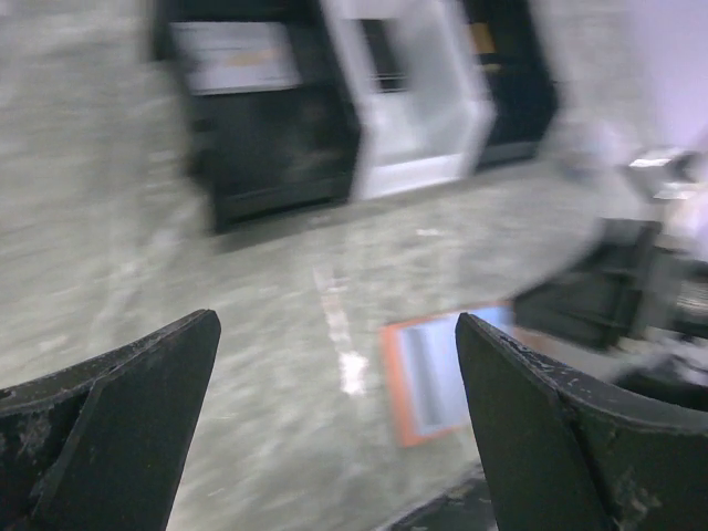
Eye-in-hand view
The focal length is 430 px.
* **farther from camera (the surface at (102,472) vs the surface at (43,64)):** the surface at (43,64)
* **distance camera to the surface at (313,100):** 34.2 cm
* **range to the surface at (283,303):** 34.3 cm
